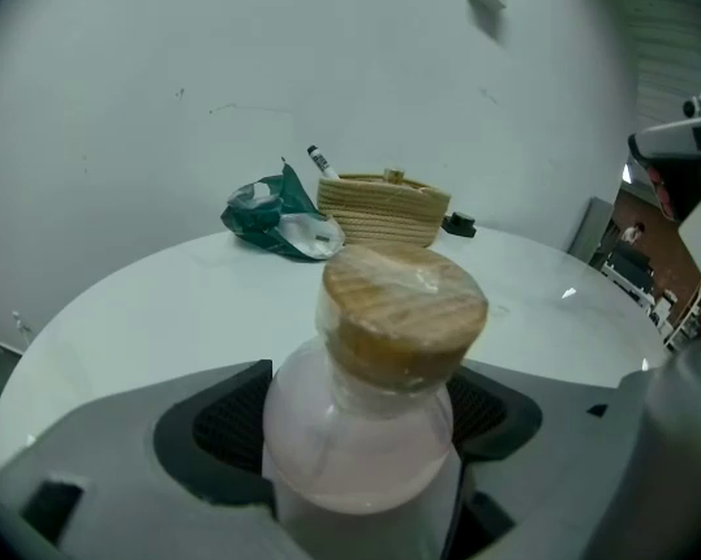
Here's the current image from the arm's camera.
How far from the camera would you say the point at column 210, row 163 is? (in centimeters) approx. 26.2 cm
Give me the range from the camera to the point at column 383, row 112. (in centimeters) approx. 27.7 cm
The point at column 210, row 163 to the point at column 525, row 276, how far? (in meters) approx. 0.576 m
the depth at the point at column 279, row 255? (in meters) approx. 0.234 m
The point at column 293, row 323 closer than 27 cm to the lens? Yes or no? yes
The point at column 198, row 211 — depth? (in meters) approx. 0.302 m
